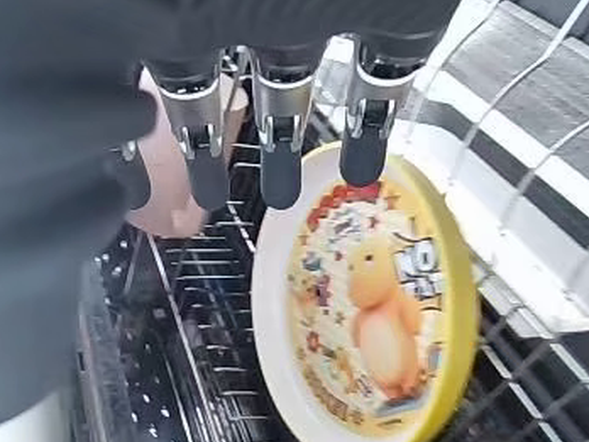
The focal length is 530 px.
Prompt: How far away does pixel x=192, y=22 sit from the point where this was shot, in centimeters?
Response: 6.3cm

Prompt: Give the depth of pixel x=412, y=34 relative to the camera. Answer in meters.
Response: 0.082m

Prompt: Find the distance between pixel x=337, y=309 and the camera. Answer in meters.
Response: 0.341m

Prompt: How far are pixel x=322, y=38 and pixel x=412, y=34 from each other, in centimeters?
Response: 1.5cm

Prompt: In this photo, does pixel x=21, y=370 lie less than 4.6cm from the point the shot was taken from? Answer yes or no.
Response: no

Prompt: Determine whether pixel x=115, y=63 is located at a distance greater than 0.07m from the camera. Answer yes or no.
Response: no

